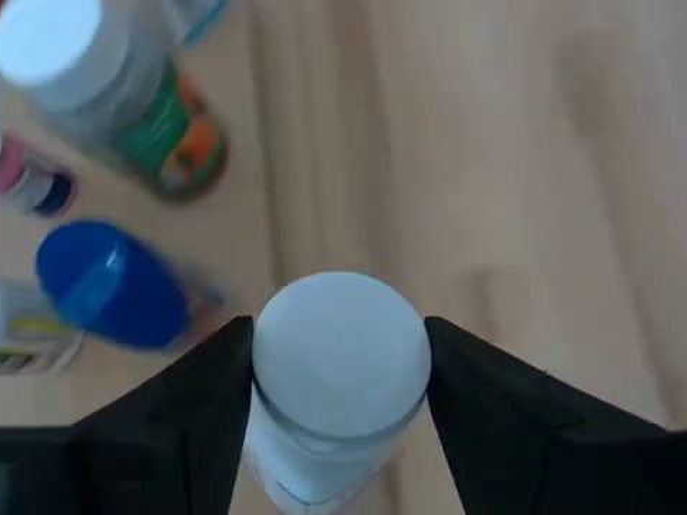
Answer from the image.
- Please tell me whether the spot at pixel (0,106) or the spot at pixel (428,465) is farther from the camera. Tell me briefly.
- The spot at pixel (0,106) sits farther back.
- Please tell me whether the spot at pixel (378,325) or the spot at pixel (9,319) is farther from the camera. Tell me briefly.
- The spot at pixel (9,319) sits farther back.
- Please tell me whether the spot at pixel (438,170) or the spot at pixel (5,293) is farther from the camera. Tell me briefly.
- The spot at pixel (438,170) sits farther back.
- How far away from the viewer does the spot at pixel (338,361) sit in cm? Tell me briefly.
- Around 9.4 centimetres.
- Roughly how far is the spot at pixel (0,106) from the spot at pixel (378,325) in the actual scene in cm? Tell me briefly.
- That's roughly 35.1 centimetres.
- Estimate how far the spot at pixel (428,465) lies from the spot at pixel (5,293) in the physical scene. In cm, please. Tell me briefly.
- About 23.8 centimetres.
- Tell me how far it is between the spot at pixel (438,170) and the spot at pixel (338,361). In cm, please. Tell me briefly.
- Somewhere around 22.7 centimetres.
